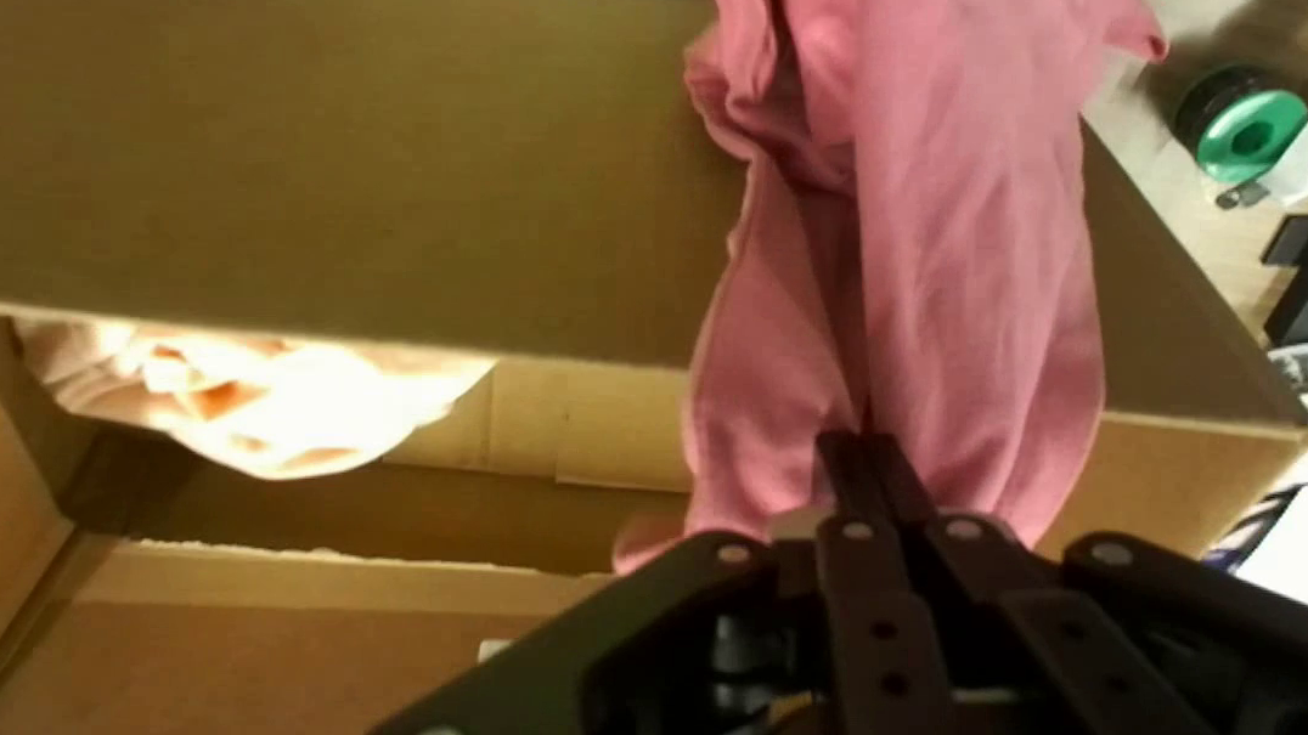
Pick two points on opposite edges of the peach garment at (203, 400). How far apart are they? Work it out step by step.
Physical size: about 20.2 cm
Edge pixels: (46, 386), (429, 422)
Size in the image = sqrt((429 - 46)^2 + (422 - 386)^2) = 385 px
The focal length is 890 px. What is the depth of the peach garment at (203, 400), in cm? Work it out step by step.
Depth = focal length * physical size / size in the image = 890 * 20.2 / 385 = 46.7 cm
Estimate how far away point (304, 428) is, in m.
0.482
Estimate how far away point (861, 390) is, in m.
0.171
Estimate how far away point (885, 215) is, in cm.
16.3
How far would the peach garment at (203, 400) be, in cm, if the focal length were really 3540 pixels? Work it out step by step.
Depth = focal length * physical size / size in the image = 3540 * 20.2 / 385 = 185.7 cm
